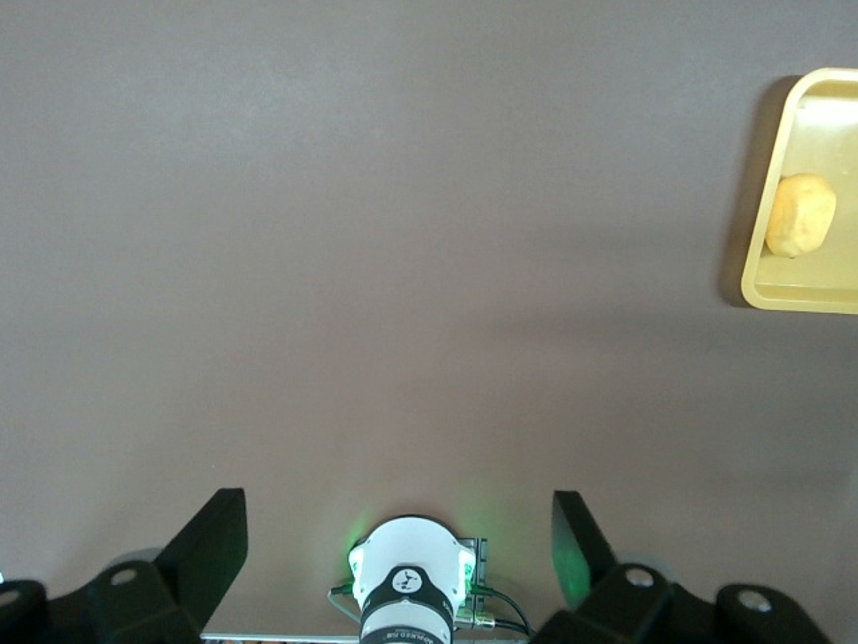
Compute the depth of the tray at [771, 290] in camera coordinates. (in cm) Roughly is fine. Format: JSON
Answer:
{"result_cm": 63}
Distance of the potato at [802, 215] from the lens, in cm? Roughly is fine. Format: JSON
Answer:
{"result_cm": 57}
